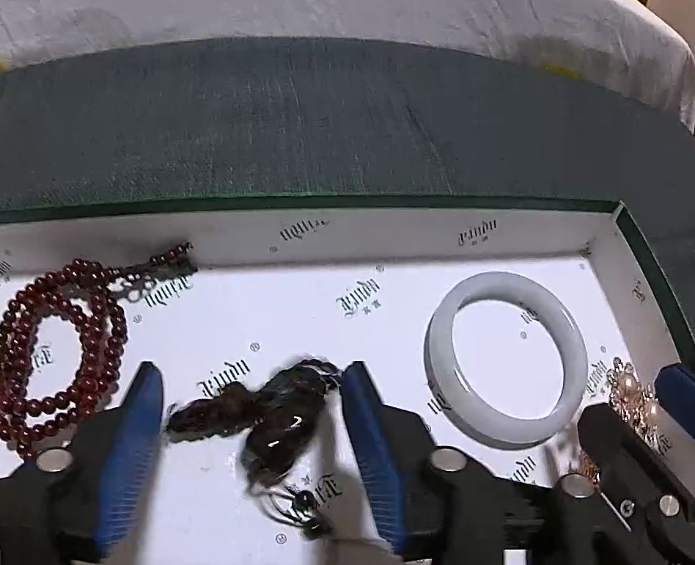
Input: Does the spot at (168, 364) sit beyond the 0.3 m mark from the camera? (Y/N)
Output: N
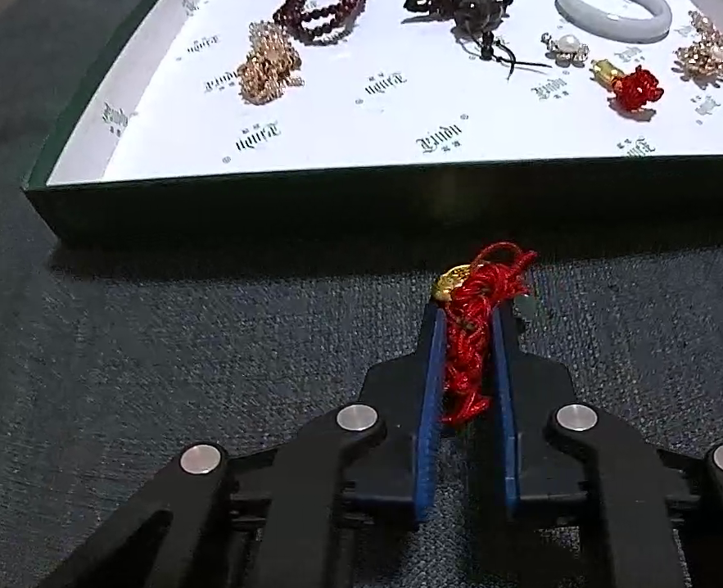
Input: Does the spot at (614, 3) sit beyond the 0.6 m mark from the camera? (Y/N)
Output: N
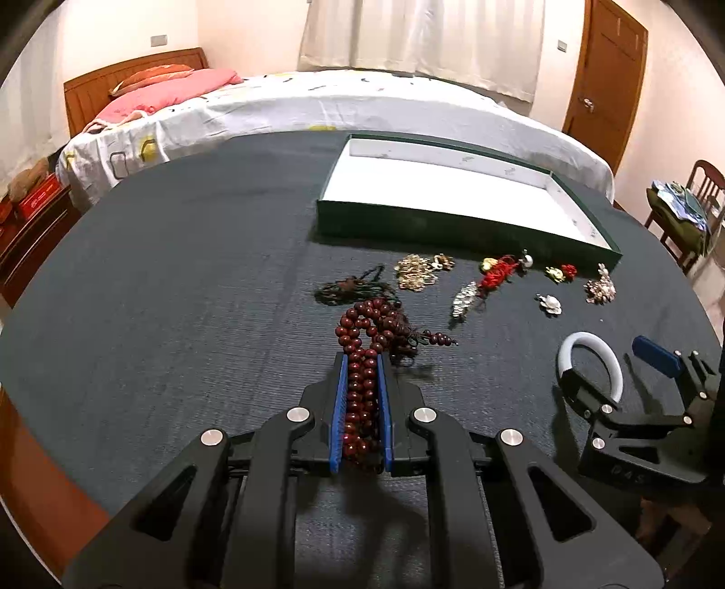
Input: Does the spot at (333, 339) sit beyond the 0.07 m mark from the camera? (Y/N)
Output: Y
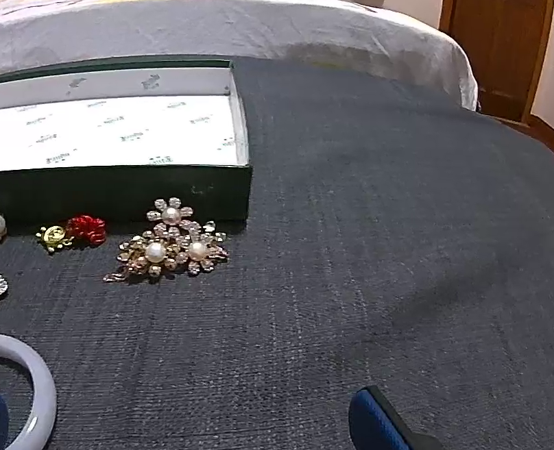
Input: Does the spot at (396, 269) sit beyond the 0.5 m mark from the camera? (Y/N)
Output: N
